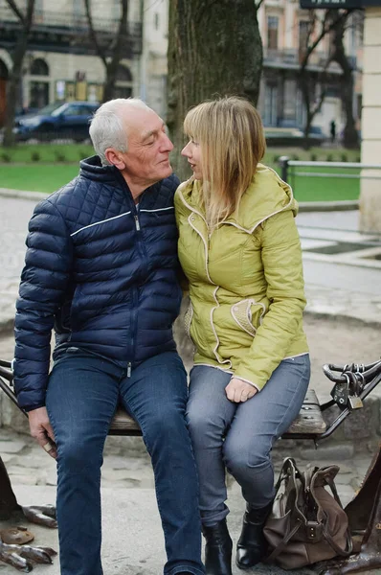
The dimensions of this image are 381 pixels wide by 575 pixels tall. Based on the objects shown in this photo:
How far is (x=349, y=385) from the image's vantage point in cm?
325

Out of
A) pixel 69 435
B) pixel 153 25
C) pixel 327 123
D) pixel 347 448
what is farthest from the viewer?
pixel 327 123

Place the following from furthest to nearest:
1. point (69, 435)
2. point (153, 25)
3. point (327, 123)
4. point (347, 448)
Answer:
point (327, 123)
point (153, 25)
point (347, 448)
point (69, 435)

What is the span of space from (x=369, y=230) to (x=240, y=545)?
904cm

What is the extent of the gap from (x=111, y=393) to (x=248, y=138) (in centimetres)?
101

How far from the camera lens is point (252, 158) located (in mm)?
3195

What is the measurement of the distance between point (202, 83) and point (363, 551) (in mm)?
2995

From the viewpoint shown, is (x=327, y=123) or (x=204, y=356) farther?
(x=327, y=123)

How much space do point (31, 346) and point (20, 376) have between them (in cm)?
11

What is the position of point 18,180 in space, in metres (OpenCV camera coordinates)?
(-3.78, -2.35, 19.98)

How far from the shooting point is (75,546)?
2936mm

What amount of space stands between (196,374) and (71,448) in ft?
1.89

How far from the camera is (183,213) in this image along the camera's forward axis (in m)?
3.35

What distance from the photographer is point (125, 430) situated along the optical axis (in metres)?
3.21

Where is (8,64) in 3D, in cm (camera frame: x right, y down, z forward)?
(-1019, -1244, 5072)

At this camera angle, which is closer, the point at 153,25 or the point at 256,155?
the point at 256,155

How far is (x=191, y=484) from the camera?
3.01 m

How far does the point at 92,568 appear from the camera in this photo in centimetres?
296

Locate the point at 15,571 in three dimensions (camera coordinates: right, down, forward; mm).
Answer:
(-631, 1025, 3279)

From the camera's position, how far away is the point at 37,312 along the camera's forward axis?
317cm

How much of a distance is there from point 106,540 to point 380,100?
31.2ft

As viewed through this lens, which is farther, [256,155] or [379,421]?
[379,421]

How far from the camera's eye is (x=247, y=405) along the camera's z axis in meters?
3.11
